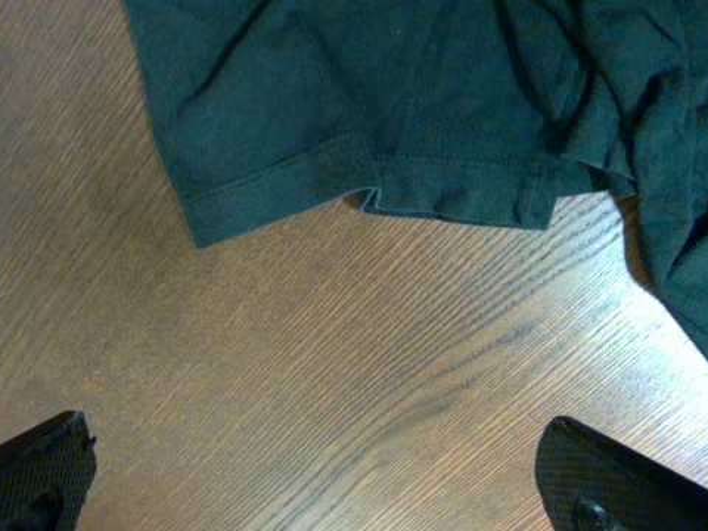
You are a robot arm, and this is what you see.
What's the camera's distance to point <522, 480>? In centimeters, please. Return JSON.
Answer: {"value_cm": 24.1}
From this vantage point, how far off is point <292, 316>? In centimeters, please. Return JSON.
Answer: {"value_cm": 22.7}
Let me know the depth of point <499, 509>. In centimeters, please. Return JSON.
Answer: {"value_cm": 24.5}
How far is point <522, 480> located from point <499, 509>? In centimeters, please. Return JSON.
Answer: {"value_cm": 2.0}
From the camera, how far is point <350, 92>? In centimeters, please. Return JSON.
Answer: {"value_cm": 20.1}
